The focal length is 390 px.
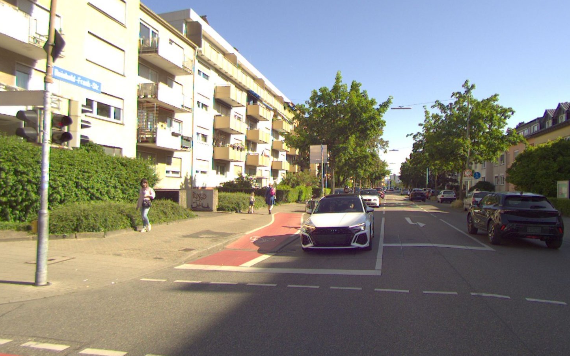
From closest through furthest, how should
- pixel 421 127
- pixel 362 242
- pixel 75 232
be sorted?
1. pixel 362 242
2. pixel 75 232
3. pixel 421 127

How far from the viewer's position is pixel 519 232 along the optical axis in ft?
33.8

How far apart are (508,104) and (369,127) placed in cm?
1257

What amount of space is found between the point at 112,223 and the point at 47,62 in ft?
21.9

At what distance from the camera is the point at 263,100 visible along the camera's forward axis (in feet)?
146

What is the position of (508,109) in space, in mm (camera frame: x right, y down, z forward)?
(18446, -5477, 31904)

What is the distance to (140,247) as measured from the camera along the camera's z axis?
9.54 m

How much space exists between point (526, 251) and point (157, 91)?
70.6 feet

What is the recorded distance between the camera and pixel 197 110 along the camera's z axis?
33035mm

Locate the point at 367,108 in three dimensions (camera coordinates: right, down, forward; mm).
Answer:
(5886, -4795, 27639)

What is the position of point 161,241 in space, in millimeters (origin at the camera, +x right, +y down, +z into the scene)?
(-3293, 1626, 10400)

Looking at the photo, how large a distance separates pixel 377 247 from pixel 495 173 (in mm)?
61122

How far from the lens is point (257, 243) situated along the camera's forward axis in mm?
11176

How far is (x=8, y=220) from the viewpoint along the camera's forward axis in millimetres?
11446

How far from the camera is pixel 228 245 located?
1083 centimetres

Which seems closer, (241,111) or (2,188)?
(2,188)

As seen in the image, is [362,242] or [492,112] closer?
[362,242]

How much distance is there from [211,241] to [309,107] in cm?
1987

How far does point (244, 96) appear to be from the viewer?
39.5 meters

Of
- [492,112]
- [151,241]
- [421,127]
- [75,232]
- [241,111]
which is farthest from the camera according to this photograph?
[241,111]

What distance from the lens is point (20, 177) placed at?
11.8 m

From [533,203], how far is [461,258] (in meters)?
3.61

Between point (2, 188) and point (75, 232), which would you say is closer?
point (75, 232)
